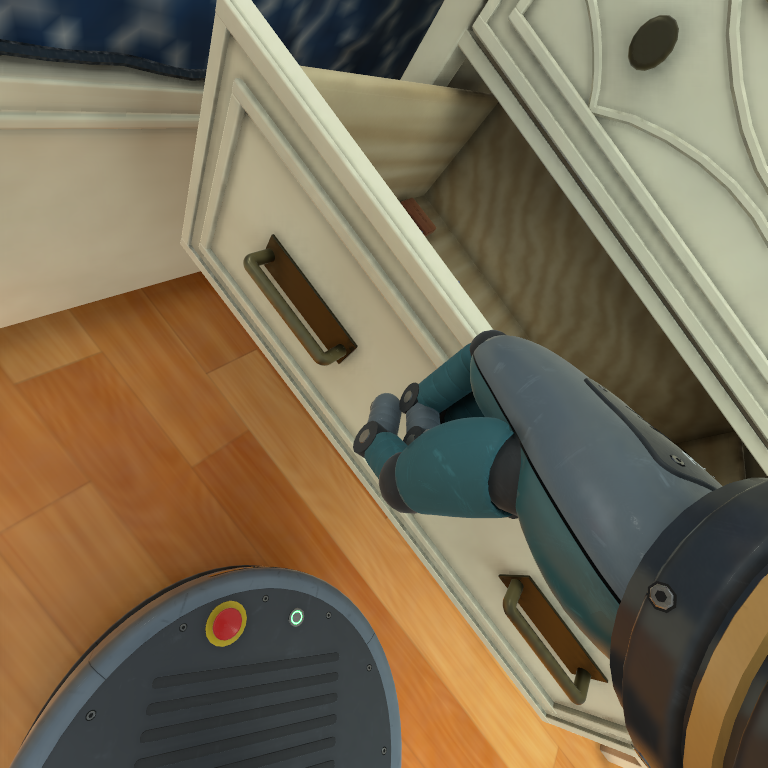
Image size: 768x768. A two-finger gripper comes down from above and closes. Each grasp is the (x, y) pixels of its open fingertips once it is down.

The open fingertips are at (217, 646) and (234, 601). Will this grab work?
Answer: Yes

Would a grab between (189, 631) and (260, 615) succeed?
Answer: Yes

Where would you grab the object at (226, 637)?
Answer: [[210, 649], [241, 599]]

